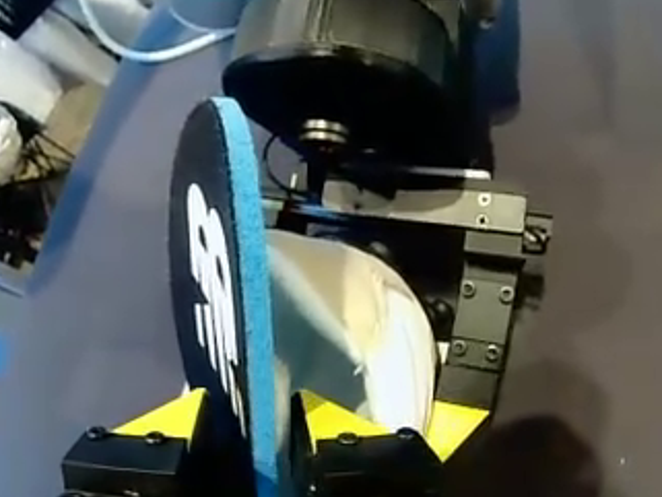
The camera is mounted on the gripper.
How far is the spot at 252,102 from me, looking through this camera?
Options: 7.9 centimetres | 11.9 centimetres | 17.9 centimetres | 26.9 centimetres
11.9 centimetres
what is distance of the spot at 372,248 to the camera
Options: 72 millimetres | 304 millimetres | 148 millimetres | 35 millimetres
148 millimetres
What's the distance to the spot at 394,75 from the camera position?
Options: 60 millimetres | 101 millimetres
101 millimetres
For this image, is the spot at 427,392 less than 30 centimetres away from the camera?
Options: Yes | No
Yes
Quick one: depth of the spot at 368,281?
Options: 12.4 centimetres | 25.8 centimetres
12.4 centimetres
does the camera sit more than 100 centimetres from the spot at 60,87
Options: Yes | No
Yes
